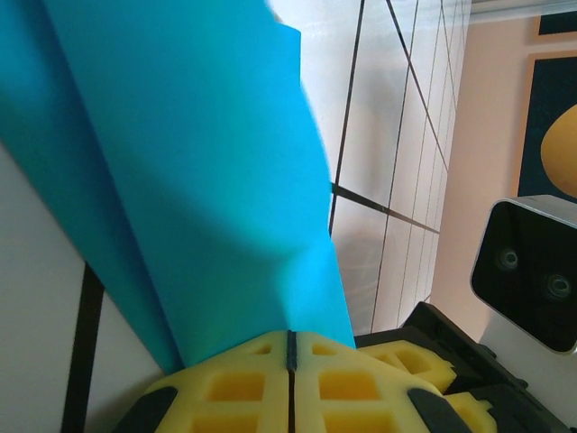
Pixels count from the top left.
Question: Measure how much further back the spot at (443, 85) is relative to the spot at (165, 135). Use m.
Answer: 0.338 metres.

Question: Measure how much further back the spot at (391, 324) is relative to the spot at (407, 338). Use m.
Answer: 0.159 metres.

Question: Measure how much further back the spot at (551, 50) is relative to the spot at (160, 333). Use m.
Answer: 0.529 metres.

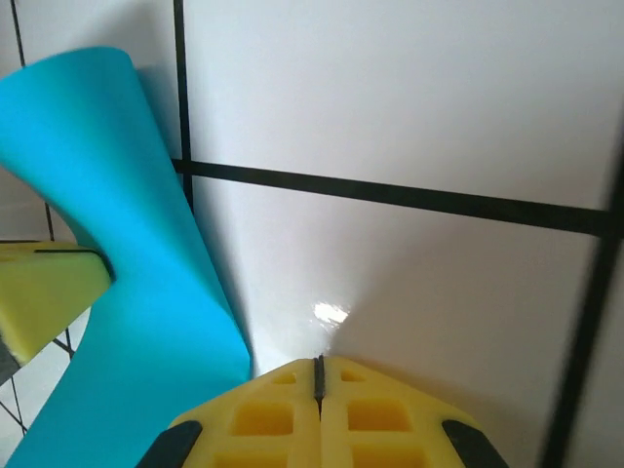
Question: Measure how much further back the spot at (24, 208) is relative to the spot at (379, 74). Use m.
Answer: 0.114 metres.

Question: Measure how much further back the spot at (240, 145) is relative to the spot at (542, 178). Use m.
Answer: 0.036 metres.

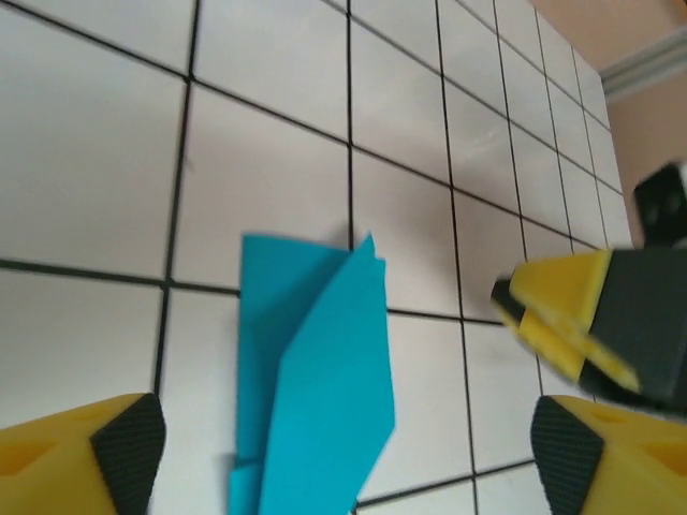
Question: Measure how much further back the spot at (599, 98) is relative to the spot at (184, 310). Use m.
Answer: 0.439 metres.

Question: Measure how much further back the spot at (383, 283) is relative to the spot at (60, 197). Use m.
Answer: 0.094 metres.

